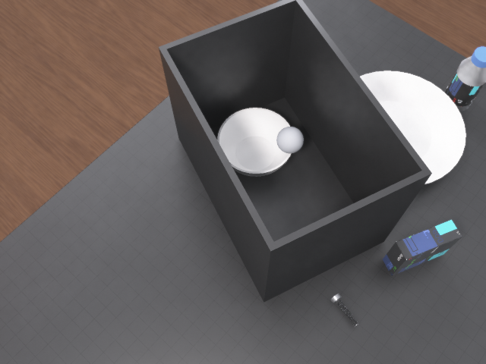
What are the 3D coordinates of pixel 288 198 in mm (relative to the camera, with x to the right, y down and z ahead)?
(70, 25, 790)

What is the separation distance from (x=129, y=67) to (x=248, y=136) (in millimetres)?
1242

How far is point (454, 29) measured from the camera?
6.614 ft

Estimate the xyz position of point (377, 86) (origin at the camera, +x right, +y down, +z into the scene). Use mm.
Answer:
(227, -162, 870)

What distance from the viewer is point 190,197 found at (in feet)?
2.61

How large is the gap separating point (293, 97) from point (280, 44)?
0.11 meters

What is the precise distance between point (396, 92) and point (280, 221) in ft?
1.01

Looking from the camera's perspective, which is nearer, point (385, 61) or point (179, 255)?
point (179, 255)

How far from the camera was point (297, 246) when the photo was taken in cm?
55.8

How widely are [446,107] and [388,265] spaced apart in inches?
11.53

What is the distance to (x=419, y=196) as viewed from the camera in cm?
79.4

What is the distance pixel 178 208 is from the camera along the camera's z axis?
787 mm

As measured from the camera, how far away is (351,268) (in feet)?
2.44

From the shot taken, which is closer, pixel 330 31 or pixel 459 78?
pixel 459 78

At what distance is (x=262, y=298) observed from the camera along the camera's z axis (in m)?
0.72

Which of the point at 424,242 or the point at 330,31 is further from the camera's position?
the point at 330,31

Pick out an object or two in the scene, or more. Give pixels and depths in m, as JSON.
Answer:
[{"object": "bolt", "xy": [343, 308], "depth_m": 0.708}, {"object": "bowl", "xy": [253, 141], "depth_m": 0.831}]

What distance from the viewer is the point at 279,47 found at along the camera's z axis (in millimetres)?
750
